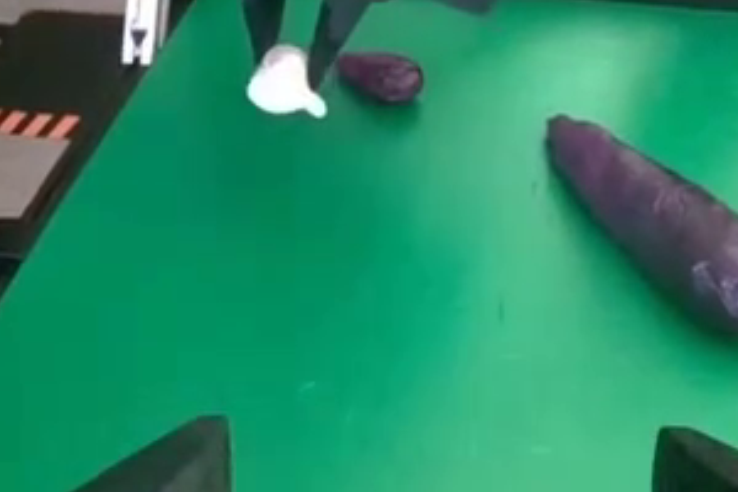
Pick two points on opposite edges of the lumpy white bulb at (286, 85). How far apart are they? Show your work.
Actual size ≈ 3.3 cm
Opposite edges: (285, 115), (289, 46)
Size in pixels = √((289 − 285)² + (115 − 46)²) = 69 px
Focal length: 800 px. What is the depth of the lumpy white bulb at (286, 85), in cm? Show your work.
Distance from the camera = focal length × actual size ÷ size in pixels = 800 × 3.3 ÷ 69 = 38.3 cm
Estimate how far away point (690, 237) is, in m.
0.333
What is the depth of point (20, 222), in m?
0.399
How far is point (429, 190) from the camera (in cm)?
40.4
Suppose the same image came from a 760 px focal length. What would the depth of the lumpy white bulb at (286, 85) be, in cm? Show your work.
Distance from the camera = focal length × actual size ÷ size in pixels = 760 × 3.3 ÷ 69 = 36.3 cm
